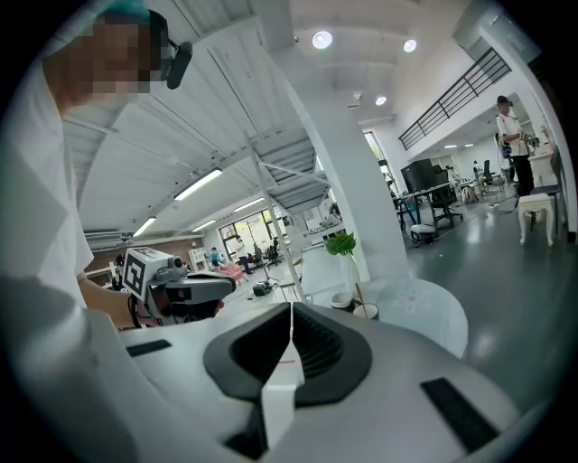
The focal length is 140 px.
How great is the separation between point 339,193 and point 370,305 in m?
0.58

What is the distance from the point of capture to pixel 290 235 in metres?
4.94

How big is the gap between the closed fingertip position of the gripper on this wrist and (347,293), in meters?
0.53

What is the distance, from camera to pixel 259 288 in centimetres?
269.4

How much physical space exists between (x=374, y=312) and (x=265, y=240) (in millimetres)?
4342

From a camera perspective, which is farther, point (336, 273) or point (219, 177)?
point (219, 177)

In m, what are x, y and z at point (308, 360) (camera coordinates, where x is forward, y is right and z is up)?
(0.077, 0.013, -0.092)

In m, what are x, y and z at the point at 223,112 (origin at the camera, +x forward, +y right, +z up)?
(1.329, -0.877, 1.573)

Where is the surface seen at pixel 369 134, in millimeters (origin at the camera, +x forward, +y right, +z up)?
(4465, 3274, 4099)

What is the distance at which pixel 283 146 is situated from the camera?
3.709 feet

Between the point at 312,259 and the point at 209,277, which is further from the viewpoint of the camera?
the point at 312,259

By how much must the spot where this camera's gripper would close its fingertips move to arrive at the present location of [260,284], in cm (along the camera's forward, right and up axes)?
(266.5, -63.7, -103.8)

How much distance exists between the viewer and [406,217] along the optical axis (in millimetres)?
2909

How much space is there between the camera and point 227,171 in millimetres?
2682

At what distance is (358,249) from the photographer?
2.308 feet

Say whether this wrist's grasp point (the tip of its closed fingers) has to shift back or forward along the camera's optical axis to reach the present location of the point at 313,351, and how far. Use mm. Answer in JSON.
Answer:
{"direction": "back", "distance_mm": 31}

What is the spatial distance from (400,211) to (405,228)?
0.46 m

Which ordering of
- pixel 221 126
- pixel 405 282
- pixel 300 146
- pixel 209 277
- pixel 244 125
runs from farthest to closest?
pixel 244 125 → pixel 221 126 → pixel 300 146 → pixel 405 282 → pixel 209 277

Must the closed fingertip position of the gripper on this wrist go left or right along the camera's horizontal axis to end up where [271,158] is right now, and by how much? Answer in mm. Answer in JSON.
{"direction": "left", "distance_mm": 187}

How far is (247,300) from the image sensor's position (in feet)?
8.80

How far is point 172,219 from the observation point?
140.96 inches

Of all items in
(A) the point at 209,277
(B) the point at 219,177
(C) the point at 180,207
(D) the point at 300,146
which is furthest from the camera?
(C) the point at 180,207

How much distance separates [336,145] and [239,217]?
14.410 ft

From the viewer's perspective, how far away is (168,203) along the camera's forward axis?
2606mm

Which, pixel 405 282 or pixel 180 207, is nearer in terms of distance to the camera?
pixel 405 282

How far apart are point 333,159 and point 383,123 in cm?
669.0

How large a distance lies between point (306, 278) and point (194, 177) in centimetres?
288.8
